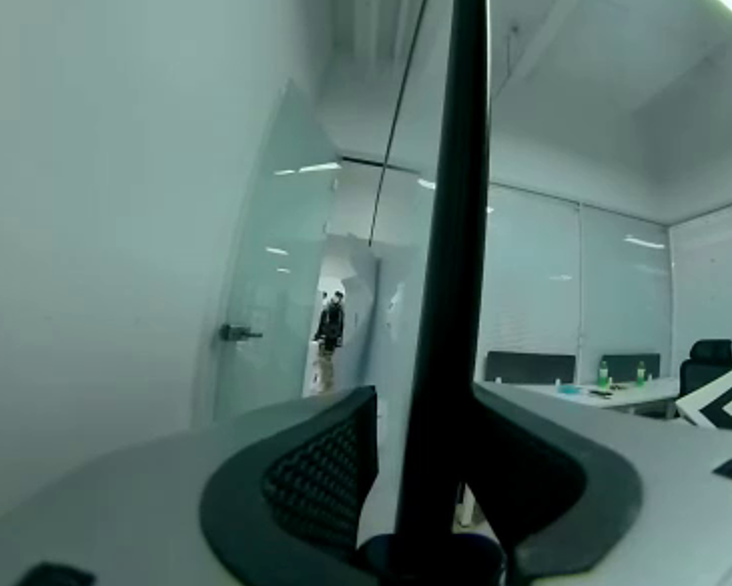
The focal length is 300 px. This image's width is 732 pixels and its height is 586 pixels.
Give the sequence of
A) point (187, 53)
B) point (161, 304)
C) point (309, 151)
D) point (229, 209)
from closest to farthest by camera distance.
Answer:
point (187, 53) < point (161, 304) < point (229, 209) < point (309, 151)

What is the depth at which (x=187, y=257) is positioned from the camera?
1.046 m

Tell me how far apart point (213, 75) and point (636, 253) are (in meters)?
3.169

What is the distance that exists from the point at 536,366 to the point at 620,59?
105.14 inches

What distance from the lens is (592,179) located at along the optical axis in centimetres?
201.7

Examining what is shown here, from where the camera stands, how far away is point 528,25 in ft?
5.013

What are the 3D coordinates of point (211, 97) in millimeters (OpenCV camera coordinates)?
(-586, -679, 909)

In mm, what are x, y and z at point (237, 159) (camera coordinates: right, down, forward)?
(-580, -565, 1212)

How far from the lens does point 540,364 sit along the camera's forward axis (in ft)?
6.618

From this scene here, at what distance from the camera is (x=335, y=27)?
6.129ft

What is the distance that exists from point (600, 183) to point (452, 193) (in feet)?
9.511

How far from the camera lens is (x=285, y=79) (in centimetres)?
142.5

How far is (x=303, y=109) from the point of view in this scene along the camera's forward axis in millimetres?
1603

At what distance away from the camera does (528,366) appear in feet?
6.637

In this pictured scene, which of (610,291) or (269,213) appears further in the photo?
(610,291)

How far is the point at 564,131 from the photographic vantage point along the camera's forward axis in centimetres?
204.0

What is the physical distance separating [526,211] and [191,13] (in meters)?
2.328

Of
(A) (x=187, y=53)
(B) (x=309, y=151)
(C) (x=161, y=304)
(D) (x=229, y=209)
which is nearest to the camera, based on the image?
(A) (x=187, y=53)

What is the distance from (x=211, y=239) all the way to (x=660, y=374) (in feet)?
11.213

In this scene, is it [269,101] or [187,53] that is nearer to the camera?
[187,53]

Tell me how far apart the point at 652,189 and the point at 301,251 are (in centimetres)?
317.7

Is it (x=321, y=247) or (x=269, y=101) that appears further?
(x=321, y=247)

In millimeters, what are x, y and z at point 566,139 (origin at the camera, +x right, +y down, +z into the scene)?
(1730, -1297, 2038)
